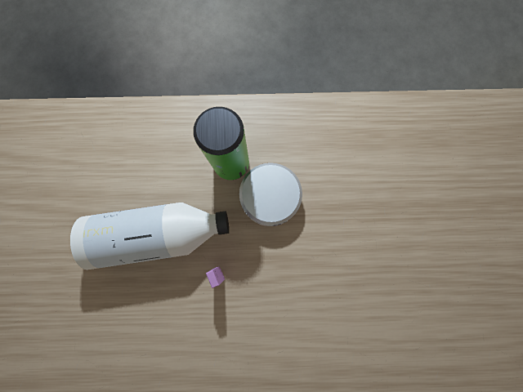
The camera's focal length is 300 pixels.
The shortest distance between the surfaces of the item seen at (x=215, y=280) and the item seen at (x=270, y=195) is 78 millimetres.
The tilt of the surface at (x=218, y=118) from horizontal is 0°.
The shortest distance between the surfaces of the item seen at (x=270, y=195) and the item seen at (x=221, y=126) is 7 millimetres.
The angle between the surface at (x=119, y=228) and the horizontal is 15°.
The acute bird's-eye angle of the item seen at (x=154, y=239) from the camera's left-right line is 8°.
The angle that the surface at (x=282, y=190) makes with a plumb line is 90°.
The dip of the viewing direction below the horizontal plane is 81°.
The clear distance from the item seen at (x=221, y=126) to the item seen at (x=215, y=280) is 122 millimetres.
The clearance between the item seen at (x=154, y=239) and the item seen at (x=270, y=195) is 22 millimetres.
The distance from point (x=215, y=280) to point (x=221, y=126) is 180 millimetres.
